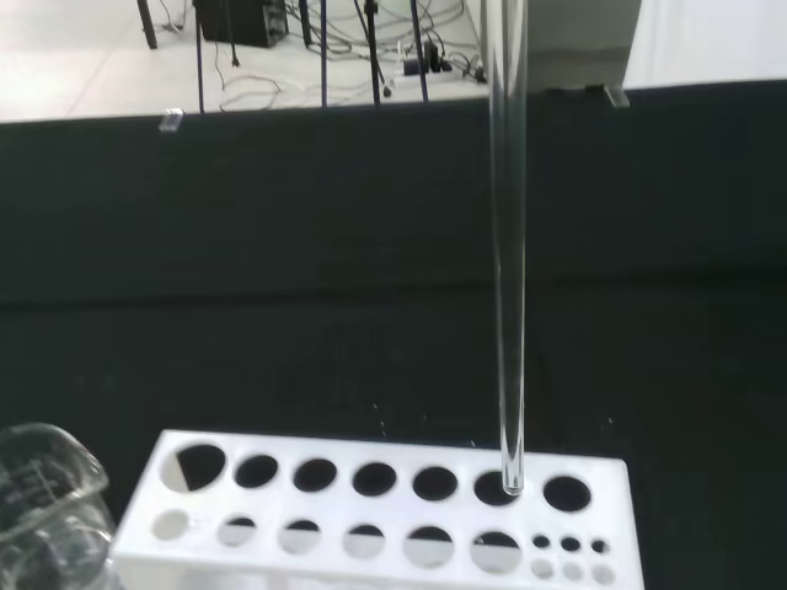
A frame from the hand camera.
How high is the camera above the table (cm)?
The camera is at 37.8 centimeters.

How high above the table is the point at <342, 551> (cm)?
It's 9.0 centimeters up.

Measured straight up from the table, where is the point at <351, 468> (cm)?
It's 9.0 centimeters up.

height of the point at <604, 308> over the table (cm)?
It's 0.0 centimeters up.

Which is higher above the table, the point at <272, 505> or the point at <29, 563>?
The point at <272, 505> is higher.

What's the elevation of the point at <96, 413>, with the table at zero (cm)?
Its height is 0.0 centimeters.

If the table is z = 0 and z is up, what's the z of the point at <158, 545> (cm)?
It's 8.9 centimeters up.

